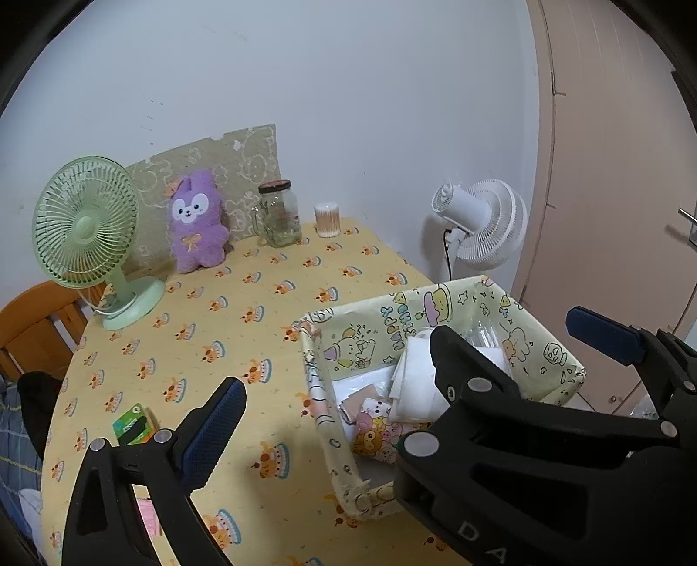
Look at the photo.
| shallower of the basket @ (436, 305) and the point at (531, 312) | The basket @ (436, 305) |
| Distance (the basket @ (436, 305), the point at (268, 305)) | 25.9 cm |
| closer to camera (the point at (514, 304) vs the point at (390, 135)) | The point at (514, 304) |
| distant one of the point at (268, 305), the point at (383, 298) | The point at (268, 305) |
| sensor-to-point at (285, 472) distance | 20.1 cm |
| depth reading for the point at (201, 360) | 31.3 cm |
